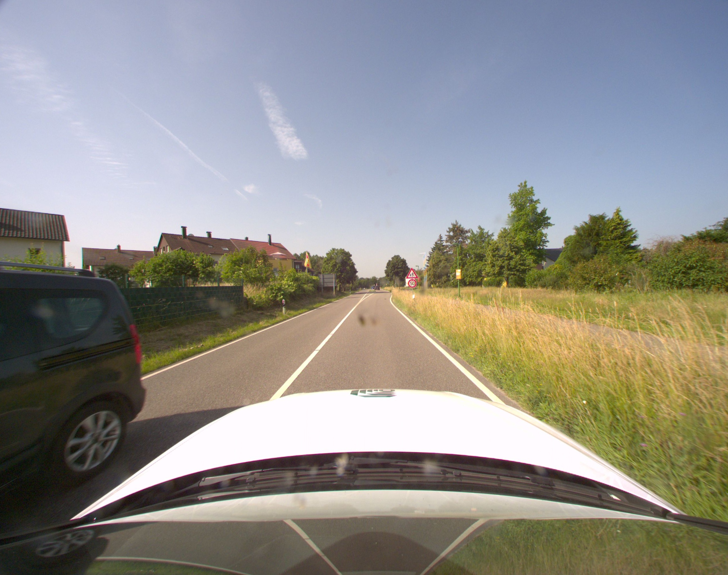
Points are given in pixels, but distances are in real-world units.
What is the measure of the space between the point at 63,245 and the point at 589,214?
2390 inches

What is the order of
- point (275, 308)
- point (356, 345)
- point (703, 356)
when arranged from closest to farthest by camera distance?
point (703, 356) → point (356, 345) → point (275, 308)

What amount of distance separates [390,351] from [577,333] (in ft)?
11.5

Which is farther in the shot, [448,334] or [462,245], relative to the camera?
[462,245]

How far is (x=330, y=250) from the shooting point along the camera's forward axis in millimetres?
64585

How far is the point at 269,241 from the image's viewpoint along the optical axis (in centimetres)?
5800

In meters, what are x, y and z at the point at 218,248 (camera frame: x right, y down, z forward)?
(-26.32, -6.38, 47.55)

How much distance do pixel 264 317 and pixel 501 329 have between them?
1296cm

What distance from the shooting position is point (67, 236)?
3025 cm

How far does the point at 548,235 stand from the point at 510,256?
17446 millimetres

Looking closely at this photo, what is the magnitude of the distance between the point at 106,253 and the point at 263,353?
2775 inches

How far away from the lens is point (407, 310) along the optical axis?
15.5m

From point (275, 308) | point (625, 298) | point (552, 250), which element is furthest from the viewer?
point (552, 250)

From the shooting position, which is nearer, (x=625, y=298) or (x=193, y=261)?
(x=625, y=298)

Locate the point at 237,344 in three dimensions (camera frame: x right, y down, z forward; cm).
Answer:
(-388, 171, 805)

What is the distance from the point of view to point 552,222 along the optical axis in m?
47.8

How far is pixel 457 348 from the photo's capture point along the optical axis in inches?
248

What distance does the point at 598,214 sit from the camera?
3214 centimetres

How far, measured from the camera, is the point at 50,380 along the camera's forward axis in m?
2.07

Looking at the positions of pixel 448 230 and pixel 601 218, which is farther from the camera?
pixel 448 230

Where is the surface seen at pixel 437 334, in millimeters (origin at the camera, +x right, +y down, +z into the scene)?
(2040, 1447, 8159)

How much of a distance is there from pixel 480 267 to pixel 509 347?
48.7m

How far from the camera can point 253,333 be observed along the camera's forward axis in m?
9.98
